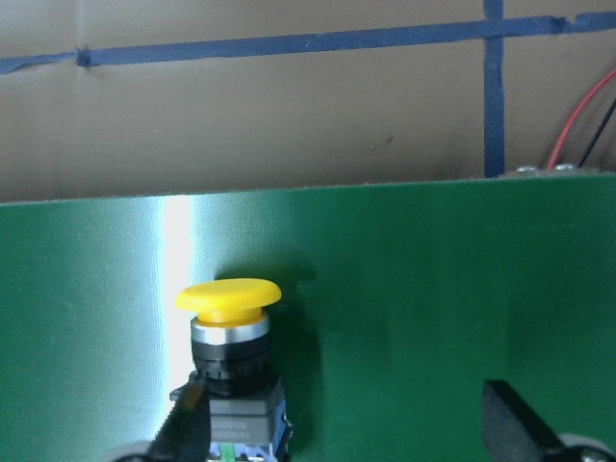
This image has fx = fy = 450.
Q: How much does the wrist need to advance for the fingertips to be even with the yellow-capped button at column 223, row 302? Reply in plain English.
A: The approach depth from the fingertips to the yellow-capped button at column 223, row 302 is about 0.8 centimetres.
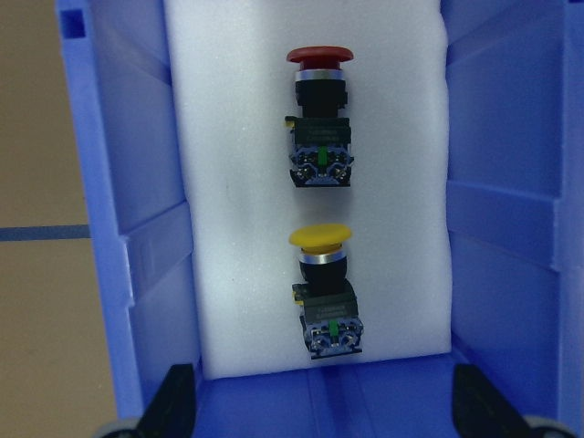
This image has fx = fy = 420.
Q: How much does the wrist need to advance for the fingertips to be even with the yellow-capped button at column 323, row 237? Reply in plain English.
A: The approach depth from the fingertips to the yellow-capped button at column 323, row 237 is about 9.6 centimetres.
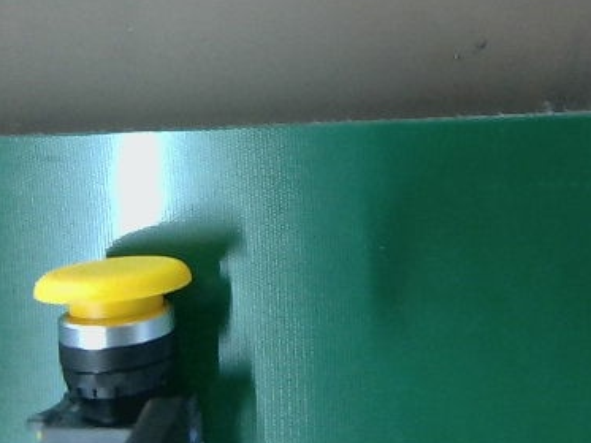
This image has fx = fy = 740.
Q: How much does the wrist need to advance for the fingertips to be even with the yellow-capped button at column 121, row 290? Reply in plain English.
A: The approach depth from the fingertips to the yellow-capped button at column 121, row 290 is about 4.0 centimetres.
